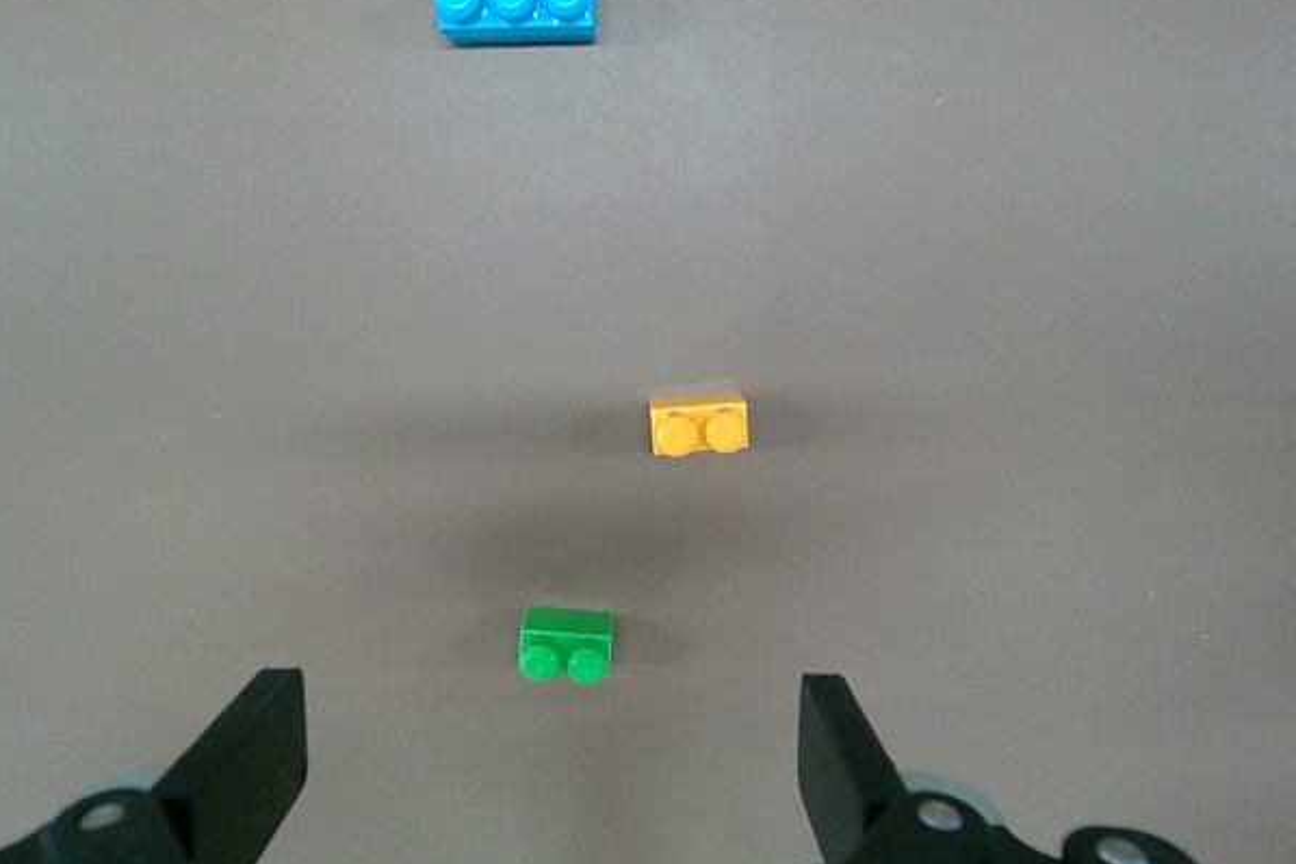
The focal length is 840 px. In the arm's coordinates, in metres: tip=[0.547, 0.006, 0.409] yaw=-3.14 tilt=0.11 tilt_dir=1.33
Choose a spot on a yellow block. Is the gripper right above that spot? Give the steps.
Yellow block: at (685, 425)
Going straight down, the gripper lands at: (610, 347)
Error right in the image ≈ 0.048 m
Error up in the image ≈ -0.043 m
Image right, in the arm's axes = (cos(yaw), sin(yaw)) = (cos(-3.14), sin(-3.14)) = (-1.000, -0.002)
Image up, in the arm's axes = (-sin(yaw), cos(yaw)) = (0.002, -1.000)
Move = error right × image right + error up × image up = 0.048 × (-1.000, -0.002) + (-0.043) × (0.002, -1.000) = (-0.048, 0.043) m
Target = tip + move = (0.547, 0.006) + (-0.048, 0.043) = (0.499, 0.049) m
Distance to move = √((-0.048)² + 0.043²) = 0.064 m
Lined up (within 0.02 m)? 0.064 ≥ 0.02, so no
